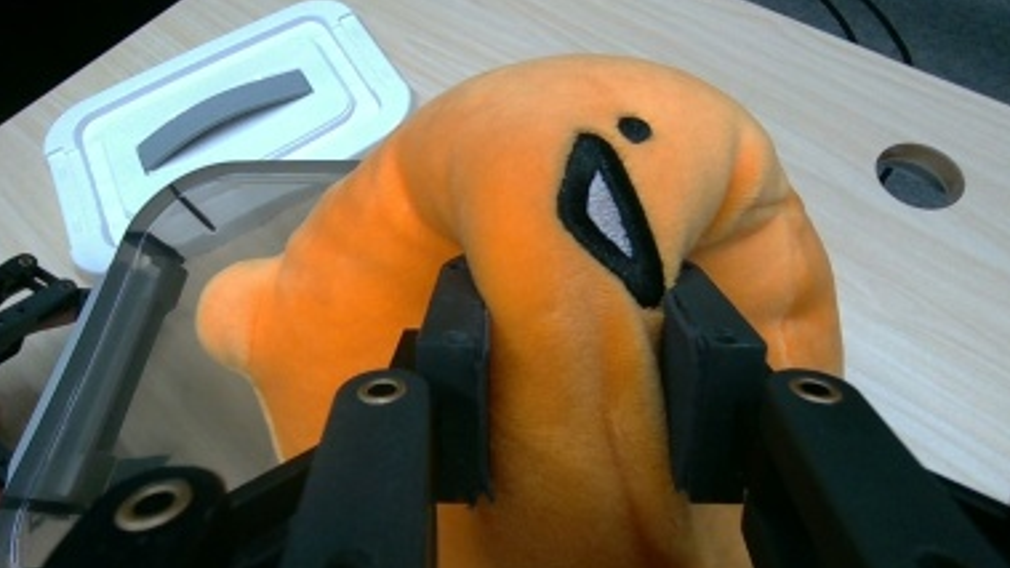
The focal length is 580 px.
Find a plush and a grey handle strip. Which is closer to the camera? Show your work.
Plush: pixel (584, 172), depth ~ 8.3 cm
Grey handle strip: pixel (278, 89), depth ~ 41.3 cm
Compare the depths: 8.3 < 41.3
Answer: plush
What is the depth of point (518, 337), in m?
0.081
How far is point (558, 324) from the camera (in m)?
0.079
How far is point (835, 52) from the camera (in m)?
0.405
